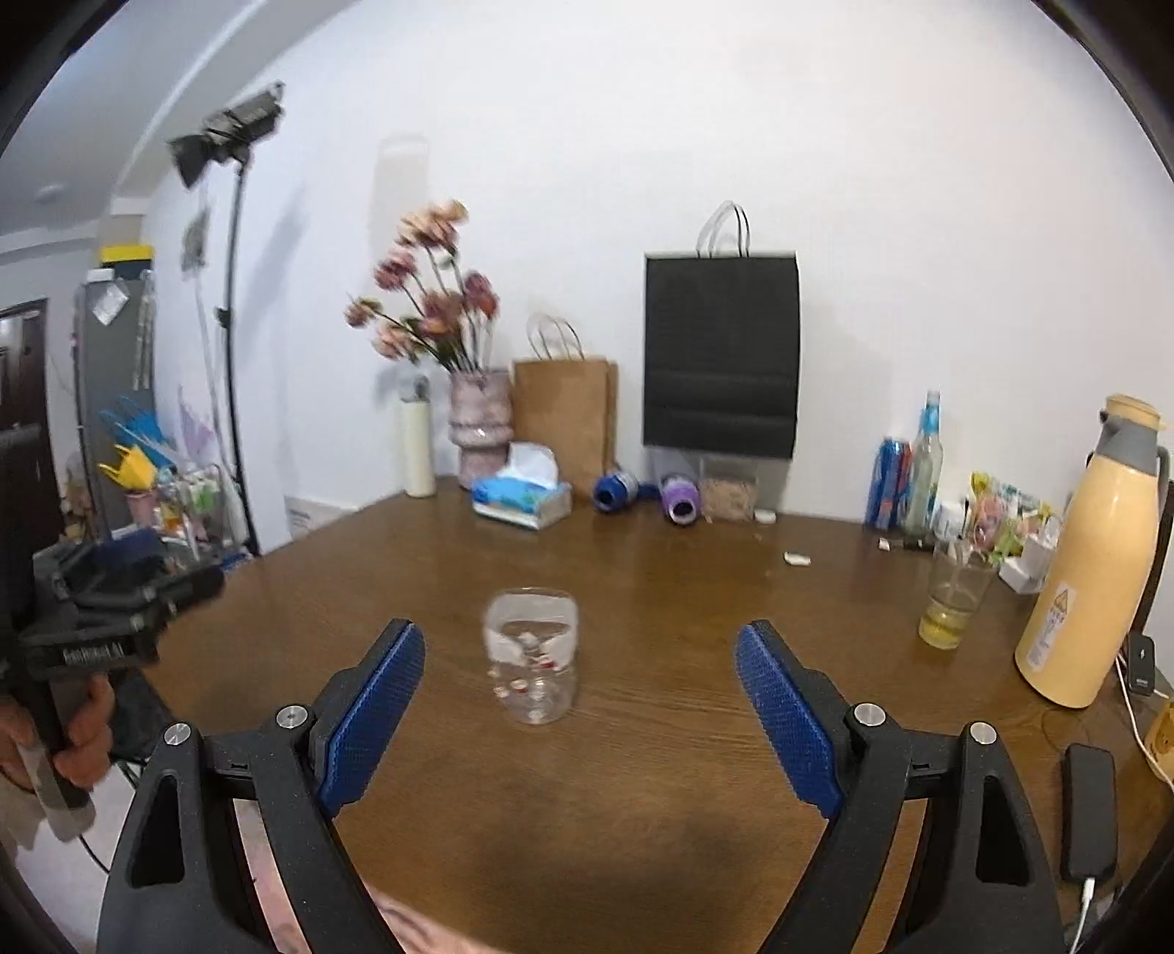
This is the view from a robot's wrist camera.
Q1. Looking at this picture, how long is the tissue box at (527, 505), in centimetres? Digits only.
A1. 17.2

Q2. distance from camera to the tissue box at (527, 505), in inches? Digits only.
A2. 27.8

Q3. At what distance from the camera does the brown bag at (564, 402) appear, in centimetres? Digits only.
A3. 85.0

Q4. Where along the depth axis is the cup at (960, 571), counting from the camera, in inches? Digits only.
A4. 13.4

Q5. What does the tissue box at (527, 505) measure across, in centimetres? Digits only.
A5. 7.6

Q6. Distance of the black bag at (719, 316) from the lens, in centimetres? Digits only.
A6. 64.4

